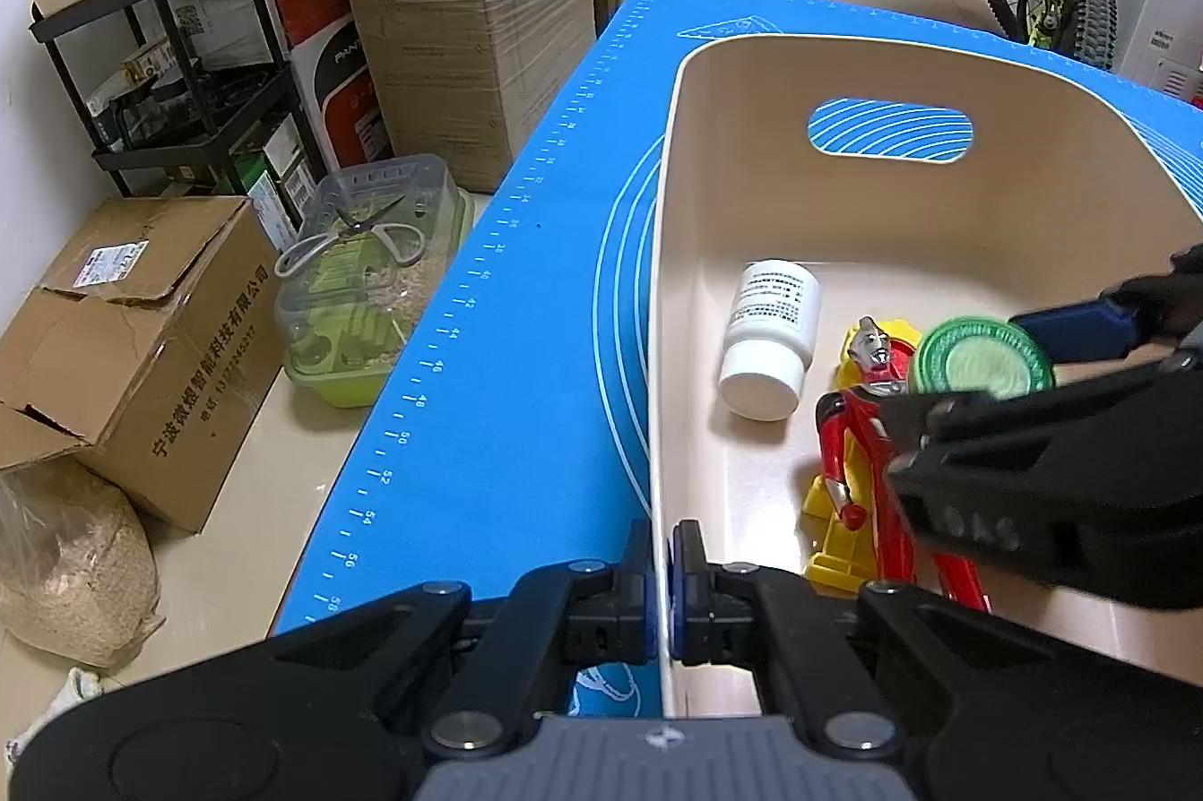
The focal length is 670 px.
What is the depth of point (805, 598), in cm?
9.2
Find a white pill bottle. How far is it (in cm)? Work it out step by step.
Pixel: (772, 327)
Opposite edges: (750, 418), (789, 262)
Size in the image = sqrt((789 - 750)**2 + (418 - 262)**2) = 161 px
Real size ~ 6.9 cm
Distance = focal length * real size / size in the image = 670 * 6.9 / 161 = 28.7 cm
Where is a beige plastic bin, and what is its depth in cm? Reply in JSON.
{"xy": [1056, 205], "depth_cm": 27.9}
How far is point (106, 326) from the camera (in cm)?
62.1
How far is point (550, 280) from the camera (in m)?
0.33
